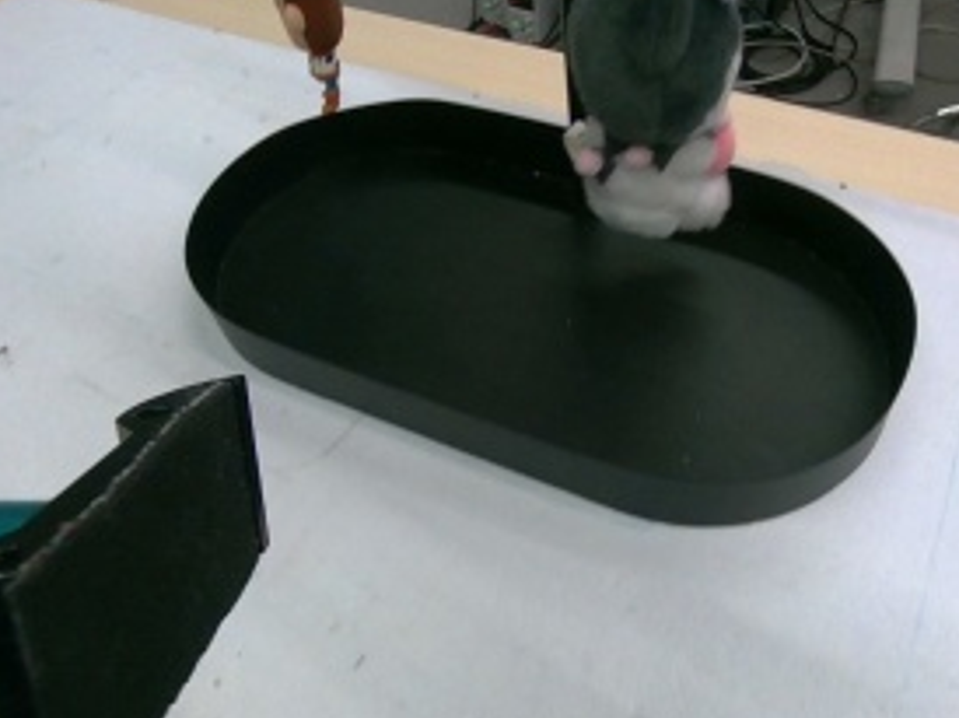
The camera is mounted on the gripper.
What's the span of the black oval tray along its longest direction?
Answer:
Roughly 294mm
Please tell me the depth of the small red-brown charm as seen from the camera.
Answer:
Roughly 279mm
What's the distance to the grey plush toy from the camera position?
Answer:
Roughly 237mm
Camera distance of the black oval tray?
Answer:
Roughly 282mm
